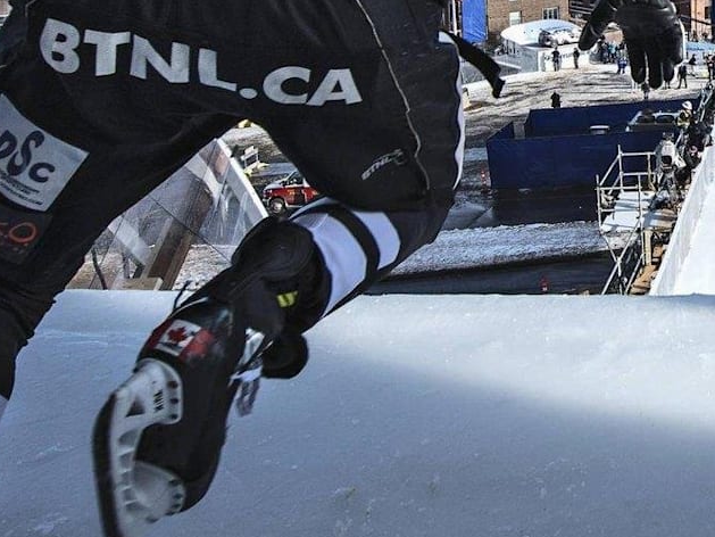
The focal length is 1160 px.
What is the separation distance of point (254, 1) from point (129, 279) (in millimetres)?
3191

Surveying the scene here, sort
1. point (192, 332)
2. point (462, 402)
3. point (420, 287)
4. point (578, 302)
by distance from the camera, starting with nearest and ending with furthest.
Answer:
1. point (192, 332)
2. point (462, 402)
3. point (578, 302)
4. point (420, 287)

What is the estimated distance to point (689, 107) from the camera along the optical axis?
16961 millimetres

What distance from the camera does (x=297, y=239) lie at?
123cm

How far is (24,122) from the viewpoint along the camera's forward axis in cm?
122

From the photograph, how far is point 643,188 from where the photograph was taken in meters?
15.9

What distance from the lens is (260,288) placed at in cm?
117

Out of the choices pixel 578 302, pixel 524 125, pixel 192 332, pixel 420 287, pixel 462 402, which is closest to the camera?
pixel 192 332

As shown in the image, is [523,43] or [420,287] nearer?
[420,287]

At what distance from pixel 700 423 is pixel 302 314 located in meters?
0.57

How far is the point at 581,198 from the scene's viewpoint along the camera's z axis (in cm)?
1877

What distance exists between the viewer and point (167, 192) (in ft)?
14.7

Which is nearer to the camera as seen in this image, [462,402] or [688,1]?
[462,402]

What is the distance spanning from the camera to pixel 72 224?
1302mm

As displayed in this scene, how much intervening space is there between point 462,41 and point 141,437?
617 millimetres

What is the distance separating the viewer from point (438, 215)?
138cm

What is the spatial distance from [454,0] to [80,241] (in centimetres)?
61

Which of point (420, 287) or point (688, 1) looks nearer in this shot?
point (420, 287)

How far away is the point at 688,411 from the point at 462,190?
17640 millimetres

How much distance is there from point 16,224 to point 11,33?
20cm

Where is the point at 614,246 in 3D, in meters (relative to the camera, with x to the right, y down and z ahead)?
(3.17, -0.26, 14.10)

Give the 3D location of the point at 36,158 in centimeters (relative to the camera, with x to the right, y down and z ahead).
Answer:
(-32, -11, 123)

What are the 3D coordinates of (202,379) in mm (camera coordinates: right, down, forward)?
(-133, 95, 1059)
